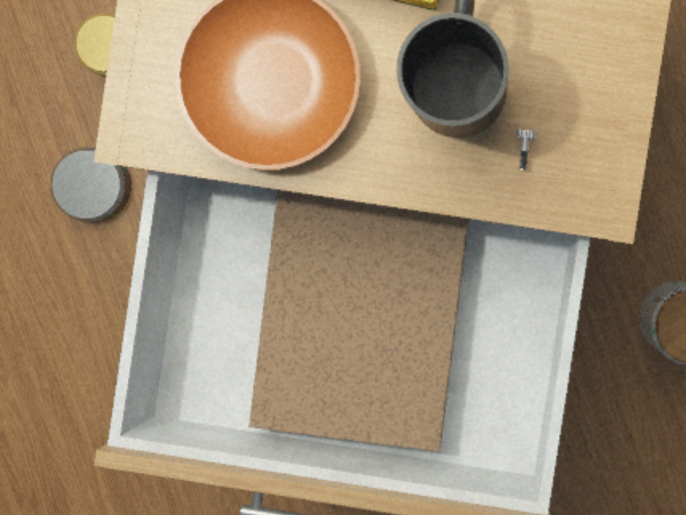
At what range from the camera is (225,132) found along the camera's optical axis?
2.644ft

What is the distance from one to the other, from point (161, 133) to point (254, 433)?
0.263 m

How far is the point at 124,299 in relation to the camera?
54.34 inches

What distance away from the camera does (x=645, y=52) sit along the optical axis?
77.8 cm

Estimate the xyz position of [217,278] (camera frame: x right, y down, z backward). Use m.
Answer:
(-0.101, 0.017, -0.951)

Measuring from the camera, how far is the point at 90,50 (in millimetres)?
1249

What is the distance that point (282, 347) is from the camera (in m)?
0.906

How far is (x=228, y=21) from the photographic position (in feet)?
2.633

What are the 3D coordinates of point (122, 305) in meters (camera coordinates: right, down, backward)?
(-0.255, 0.056, -1.381)

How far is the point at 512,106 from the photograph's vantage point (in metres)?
0.791

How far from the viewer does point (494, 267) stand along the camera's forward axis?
921 millimetres

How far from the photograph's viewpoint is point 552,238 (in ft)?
3.000

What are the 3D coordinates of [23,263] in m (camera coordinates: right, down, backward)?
(-0.370, 0.007, -1.394)
